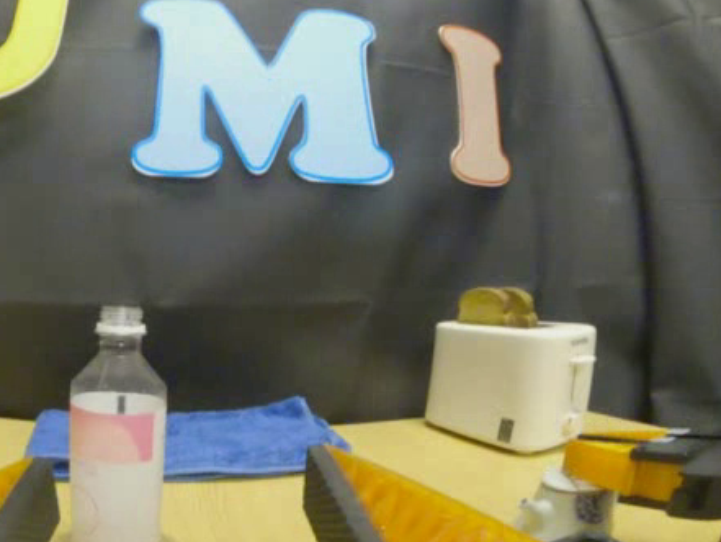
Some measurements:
Does the pink-and-white label at <116, 436> sit beyond the 20cm mark from the camera? Yes or no? Yes.
The point at <247, 344> is how far from the camera? Around 68cm.
From the pink-and-white label at <116, 436>, how far is the point at <540, 40>? Around 110cm.
What's nearer the camera in this picture, the point at <540, 40> or the point at <236, 185>? The point at <236, 185>.
Find the depth of the point at <13, 198>. Around 54cm.
Roughly how far is the point at <201, 379> from the point at <100, 279> in the actual scene? Around 20cm.
Please report the distance between the lens and the point at <100, 279>. Around 59cm.
How far from the camera would you say the point at <201, 379> is? Around 65cm.
